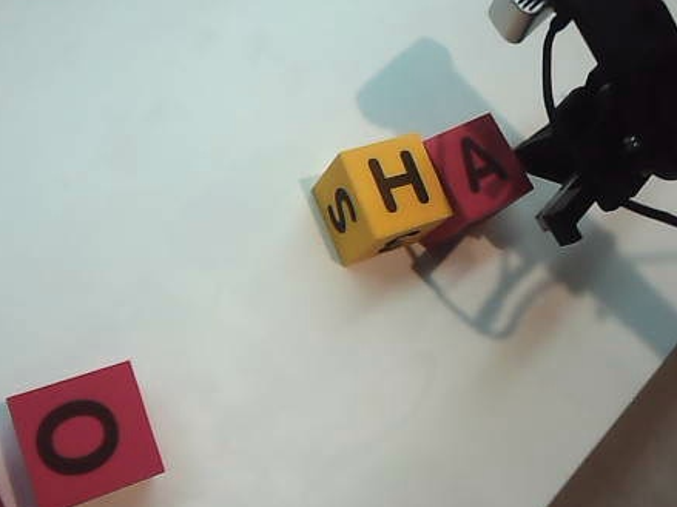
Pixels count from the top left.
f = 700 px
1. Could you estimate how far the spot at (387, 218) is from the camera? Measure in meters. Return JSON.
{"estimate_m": 0.361}
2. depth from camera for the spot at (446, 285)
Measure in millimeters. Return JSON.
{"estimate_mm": 418}
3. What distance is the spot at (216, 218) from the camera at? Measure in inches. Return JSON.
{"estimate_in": 15.1}
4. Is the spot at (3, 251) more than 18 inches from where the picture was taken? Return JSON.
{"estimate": false}
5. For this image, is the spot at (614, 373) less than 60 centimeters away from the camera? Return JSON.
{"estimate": true}
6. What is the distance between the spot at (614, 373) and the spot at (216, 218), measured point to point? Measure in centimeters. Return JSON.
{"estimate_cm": 26.3}
